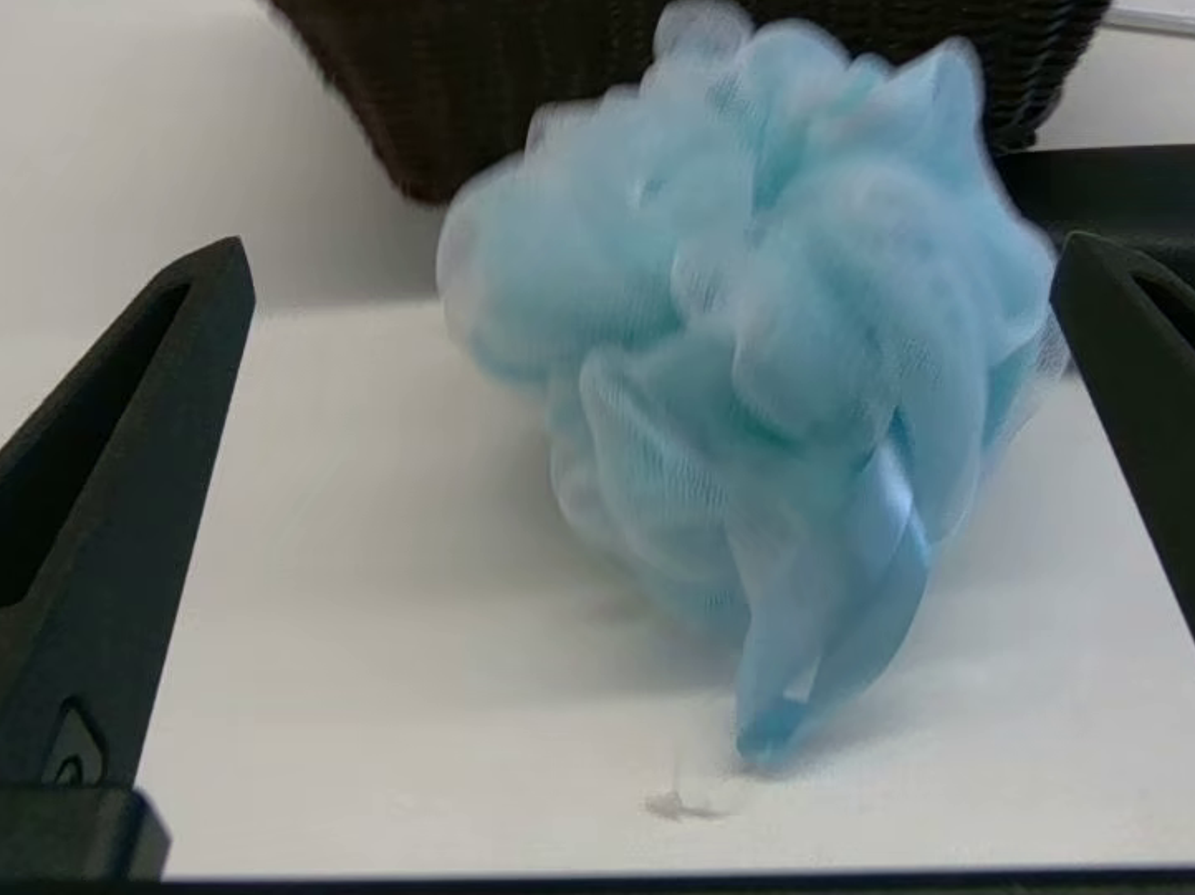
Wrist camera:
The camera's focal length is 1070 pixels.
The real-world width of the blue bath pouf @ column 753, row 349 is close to 12.3 centimeters.
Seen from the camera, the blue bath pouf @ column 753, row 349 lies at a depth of 21.1 centimeters.
